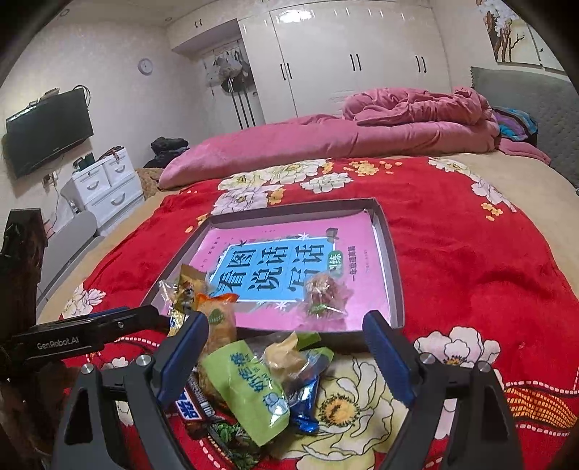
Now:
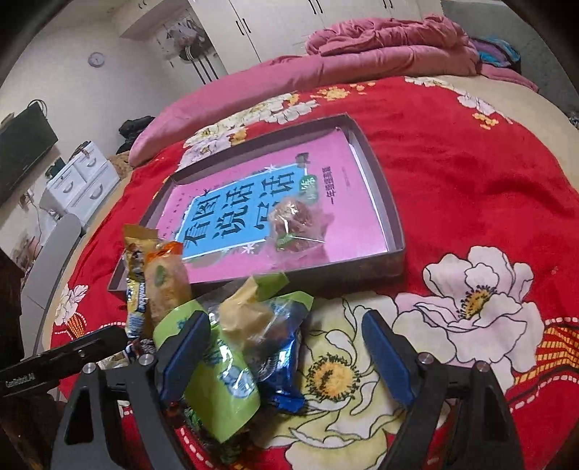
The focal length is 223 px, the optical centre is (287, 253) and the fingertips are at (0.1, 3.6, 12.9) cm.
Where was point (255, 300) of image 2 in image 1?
[296, 349]
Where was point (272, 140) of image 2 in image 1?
[307, 209]
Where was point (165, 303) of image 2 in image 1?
[218, 340]
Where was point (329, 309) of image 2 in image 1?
[341, 362]
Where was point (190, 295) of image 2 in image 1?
[236, 336]
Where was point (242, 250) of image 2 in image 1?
[276, 306]
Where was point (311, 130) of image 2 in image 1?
[342, 207]
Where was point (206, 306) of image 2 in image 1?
[252, 346]
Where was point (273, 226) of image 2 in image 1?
[309, 295]
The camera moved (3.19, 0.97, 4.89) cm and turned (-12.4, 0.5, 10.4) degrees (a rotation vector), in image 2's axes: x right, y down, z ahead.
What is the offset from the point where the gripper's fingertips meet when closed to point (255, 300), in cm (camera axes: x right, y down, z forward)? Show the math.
In image 1: (296, 349)
Lens distortion: small
With the camera's turn undone = (296, 349) rotated by (12.4, -0.5, -10.4) degrees = (305, 293)
Disparity in x = 305 − 255 = 50 px
Pixels from centre = 305 − 287 = 18 px
Depth = (focal length × move right − pixels from centre × move ahead) ÷ disparity = (223 × 3.19 − 18 × 4.89) ÷ 50 = (711.37 − 88.02) ÷ 50 = 623.35 ÷ 50 = 12.5 cm
Right of the camera = (x − centre x) × depth ÷ focal length = (255 − 287) × 12.5 ÷ 223 = -1.8 cm
Down from the camera = (y − centre y) × depth ÷ focal length = (300 − 253) × 12.5 ÷ 223 = 2.6 cm
Offset = (right, down, depth) − fingertips = (-1.8, 2.6, 12.5) − (0.1, 3.6, 12.9) = (-1.9, -1.0, -0.4) cm
Is that point where the fingertips would close? yes
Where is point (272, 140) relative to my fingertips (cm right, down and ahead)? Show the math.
In image 1: (307, 209)
Lens distortion: too large to triangulate
Estimated depth ≈ 28.9 cm
Right of the camera ≈ -2.1 cm
Down from the camera ≈ -16.2 cm
Offset = (right, down, depth) − fingertips = (-2.1, -16.2, 28.9) − (0.1, 3.6, 12.9) = (-2.2, -19.8, 16.0) cm
Is that point where the fingertips would close? no
